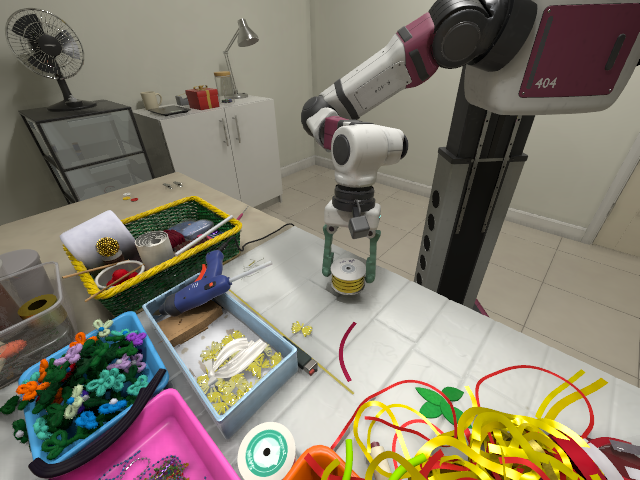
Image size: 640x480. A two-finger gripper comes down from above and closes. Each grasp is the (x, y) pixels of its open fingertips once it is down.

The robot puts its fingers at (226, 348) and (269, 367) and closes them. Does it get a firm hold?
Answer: Yes

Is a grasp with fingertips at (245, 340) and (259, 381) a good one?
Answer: Yes

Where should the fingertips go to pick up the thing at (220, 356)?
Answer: [[215, 354], [257, 384]]

